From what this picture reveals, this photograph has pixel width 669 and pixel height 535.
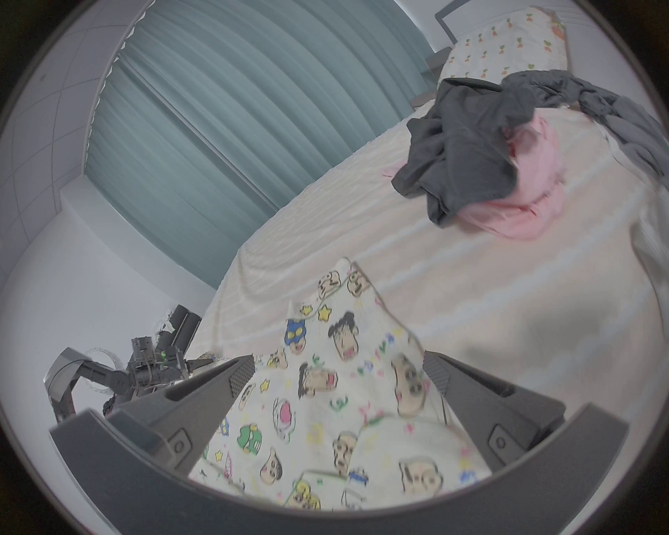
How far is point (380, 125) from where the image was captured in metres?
1.063

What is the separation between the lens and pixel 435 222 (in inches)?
8.77

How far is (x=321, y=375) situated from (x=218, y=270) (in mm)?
2309

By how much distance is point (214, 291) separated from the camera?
220.0 centimetres

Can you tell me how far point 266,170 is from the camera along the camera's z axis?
1.292 m

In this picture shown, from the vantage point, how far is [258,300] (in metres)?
0.476

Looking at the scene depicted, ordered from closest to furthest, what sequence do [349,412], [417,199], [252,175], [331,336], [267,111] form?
1. [349,412]
2. [331,336]
3. [417,199]
4. [267,111]
5. [252,175]

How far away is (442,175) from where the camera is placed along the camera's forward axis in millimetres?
181

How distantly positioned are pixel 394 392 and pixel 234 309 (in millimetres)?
593

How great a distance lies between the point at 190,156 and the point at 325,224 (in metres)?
1.554

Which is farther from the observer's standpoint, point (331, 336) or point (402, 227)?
point (402, 227)

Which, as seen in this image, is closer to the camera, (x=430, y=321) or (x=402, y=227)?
(x=430, y=321)

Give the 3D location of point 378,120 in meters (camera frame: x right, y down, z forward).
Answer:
(0.318, -1.037, 1.038)

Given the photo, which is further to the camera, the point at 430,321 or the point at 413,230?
the point at 413,230

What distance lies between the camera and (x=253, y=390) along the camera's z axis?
0.824 feet

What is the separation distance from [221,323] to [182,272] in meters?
2.045

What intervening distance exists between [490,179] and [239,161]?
1.611 meters

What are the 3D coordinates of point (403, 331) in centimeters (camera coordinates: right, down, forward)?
(6.9, 6.3, 16.5)

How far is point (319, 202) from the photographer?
680mm

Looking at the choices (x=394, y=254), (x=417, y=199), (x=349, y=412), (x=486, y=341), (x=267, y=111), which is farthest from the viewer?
(x=267, y=111)

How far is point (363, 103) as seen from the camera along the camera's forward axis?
960mm

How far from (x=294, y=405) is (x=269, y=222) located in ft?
3.829

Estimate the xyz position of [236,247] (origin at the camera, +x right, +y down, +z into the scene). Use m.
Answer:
(-1.049, -0.217, 1.796)
